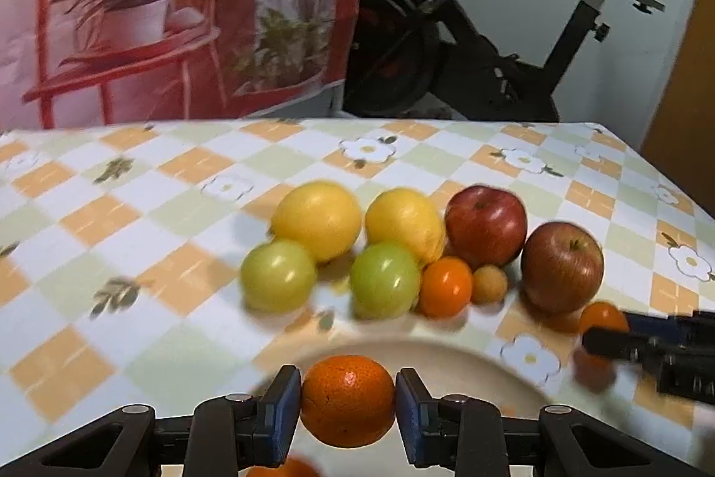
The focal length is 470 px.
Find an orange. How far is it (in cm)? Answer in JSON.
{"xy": [349, 407], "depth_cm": 14.6}
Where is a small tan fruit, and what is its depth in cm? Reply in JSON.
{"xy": [488, 280], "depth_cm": 30.8}
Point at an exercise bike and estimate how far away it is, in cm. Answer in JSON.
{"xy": [401, 59], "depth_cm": 133.0}
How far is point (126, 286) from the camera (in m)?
0.30
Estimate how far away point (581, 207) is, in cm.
43.6
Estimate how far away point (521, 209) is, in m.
0.32
